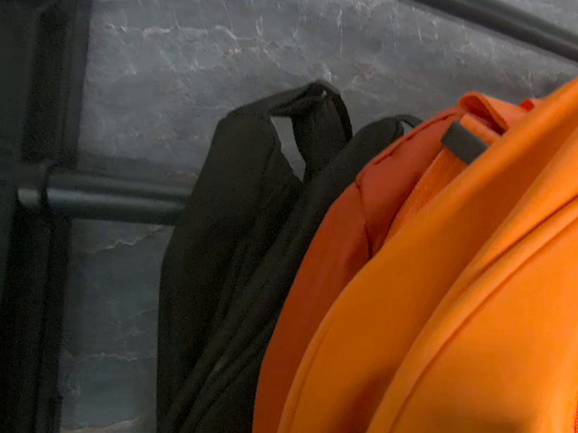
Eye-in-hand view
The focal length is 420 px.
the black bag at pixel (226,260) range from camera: 17.7 cm
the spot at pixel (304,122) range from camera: 20.3 cm
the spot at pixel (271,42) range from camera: 25.9 cm
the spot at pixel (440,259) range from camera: 11.2 cm
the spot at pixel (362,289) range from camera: 11.2 cm
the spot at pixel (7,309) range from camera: 16.2 cm
